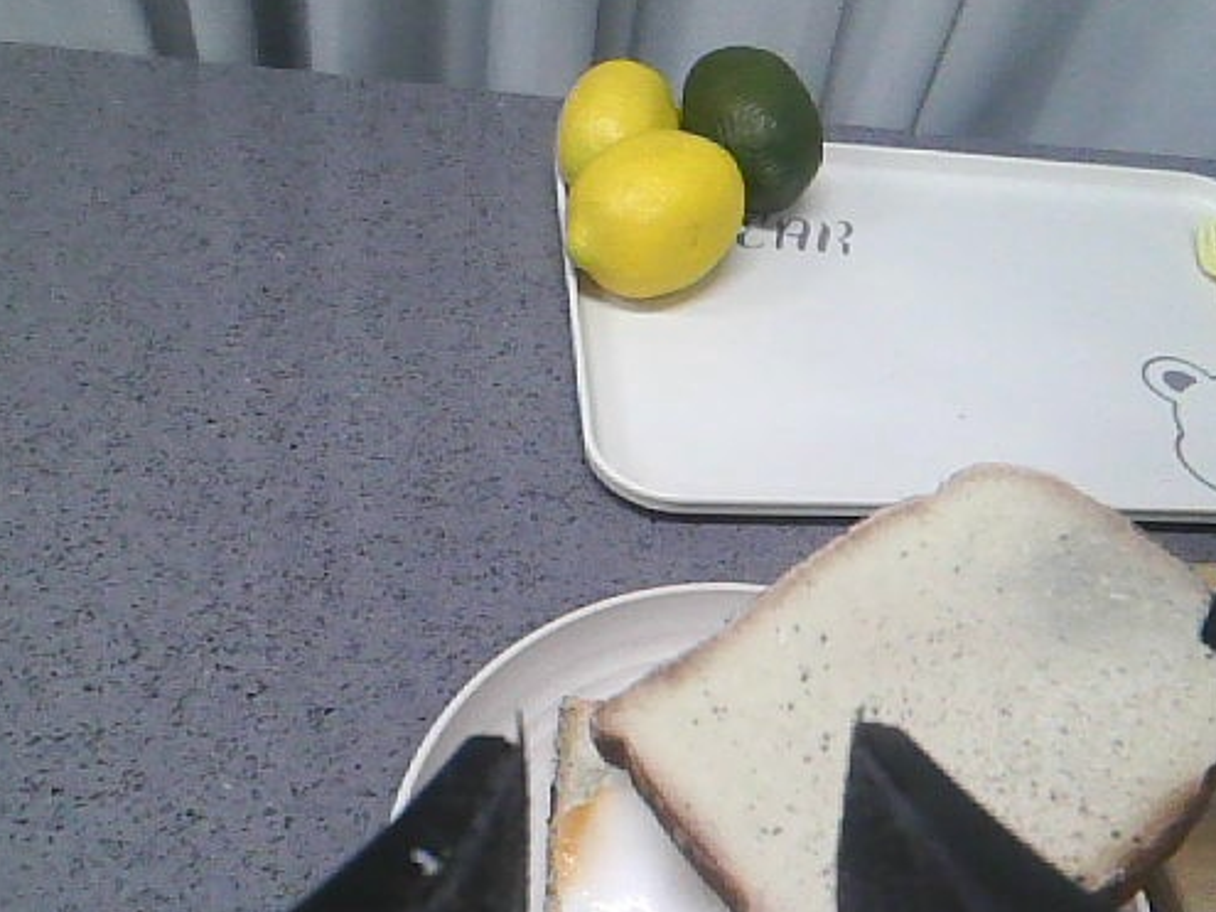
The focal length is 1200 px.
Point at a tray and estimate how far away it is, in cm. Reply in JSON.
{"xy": [949, 310], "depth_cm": 54.5}
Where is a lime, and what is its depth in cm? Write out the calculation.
Position in the image: (745, 99)
Opposite edges: (705, 54), (805, 185)
Span in the image = sqrt((805 - 705)^2 + (185 - 54)^2) = 165 px
Physical span ≈ 7.5 cm
Distance from the camera = focal length * physical span / span in the image = 1200 * 7.5 / 165 = 54.5 cm
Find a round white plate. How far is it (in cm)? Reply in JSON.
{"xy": [593, 652], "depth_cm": 35.9}
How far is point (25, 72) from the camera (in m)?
0.570
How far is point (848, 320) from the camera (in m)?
0.527
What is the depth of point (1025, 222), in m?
0.614
